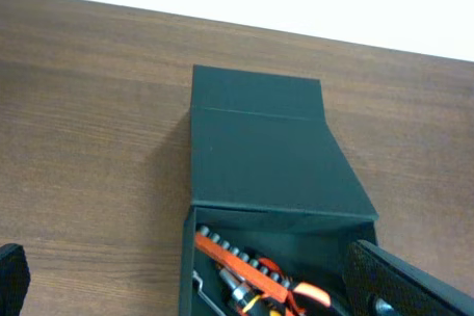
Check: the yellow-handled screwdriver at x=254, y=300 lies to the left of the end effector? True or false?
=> false
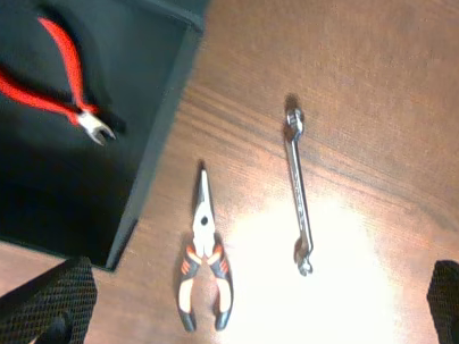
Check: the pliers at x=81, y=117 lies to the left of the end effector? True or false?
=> true
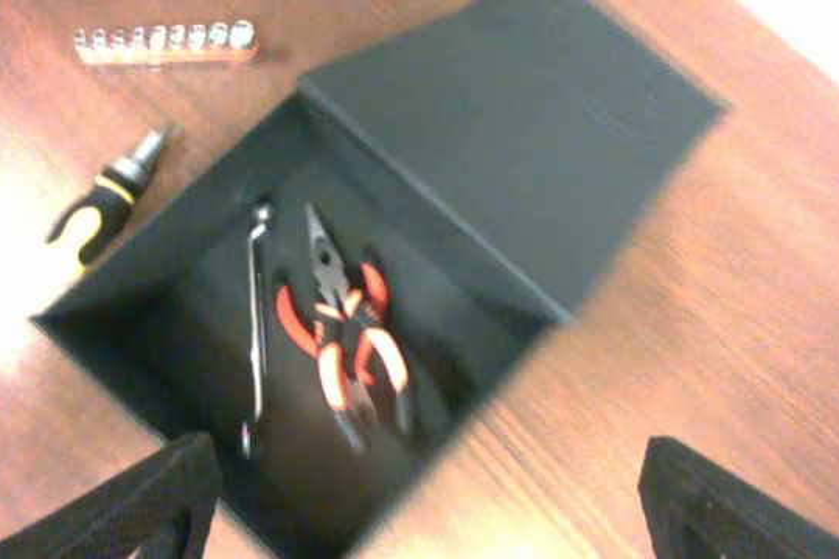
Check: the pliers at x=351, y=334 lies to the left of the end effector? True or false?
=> true
